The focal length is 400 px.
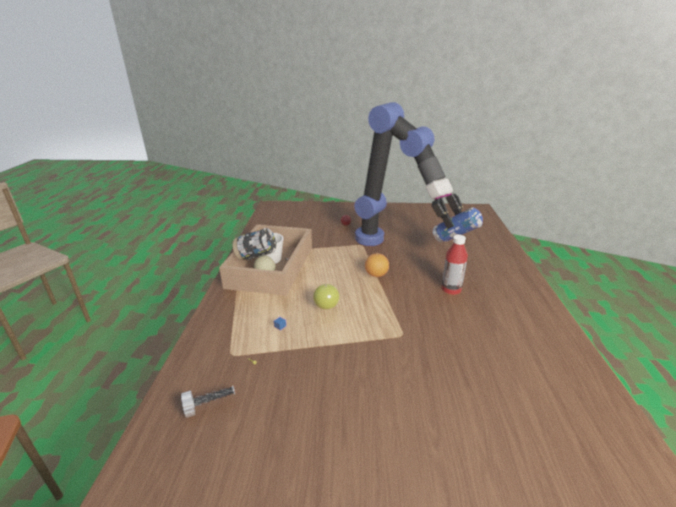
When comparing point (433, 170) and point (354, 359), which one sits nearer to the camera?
point (354, 359)

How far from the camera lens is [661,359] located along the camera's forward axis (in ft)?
7.25

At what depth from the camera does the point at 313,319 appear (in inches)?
42.18

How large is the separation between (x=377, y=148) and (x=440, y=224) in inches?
12.42

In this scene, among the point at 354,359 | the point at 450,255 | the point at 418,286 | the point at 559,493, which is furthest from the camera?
the point at 418,286

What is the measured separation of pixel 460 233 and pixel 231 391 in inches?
31.49

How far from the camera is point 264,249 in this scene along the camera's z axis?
1.19m

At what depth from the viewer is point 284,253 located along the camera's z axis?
138.2 cm

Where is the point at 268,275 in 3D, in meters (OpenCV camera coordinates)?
(-0.201, 0.065, 1.146)

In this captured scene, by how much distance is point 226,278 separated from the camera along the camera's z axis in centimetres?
118.1

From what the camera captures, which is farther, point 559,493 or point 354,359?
point 354,359

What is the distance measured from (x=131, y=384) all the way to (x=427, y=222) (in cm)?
171.6

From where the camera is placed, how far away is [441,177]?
122.9 centimetres

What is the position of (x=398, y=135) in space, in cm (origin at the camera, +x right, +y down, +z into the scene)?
(18.8, -36.8, 124.0)

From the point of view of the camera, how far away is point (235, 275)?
3.832 ft

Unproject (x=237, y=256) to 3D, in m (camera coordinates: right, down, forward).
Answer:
(-0.307, 0.009, 1.220)

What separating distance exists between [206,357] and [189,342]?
0.258ft

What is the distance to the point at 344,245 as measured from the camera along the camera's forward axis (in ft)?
4.73

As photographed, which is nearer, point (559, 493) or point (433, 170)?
point (559, 493)

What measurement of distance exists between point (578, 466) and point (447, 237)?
697 mm

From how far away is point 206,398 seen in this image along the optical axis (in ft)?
2.66

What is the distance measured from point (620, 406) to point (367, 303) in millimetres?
615

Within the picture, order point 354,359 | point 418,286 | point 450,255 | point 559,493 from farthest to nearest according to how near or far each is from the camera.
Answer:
point 418,286 > point 450,255 > point 354,359 > point 559,493
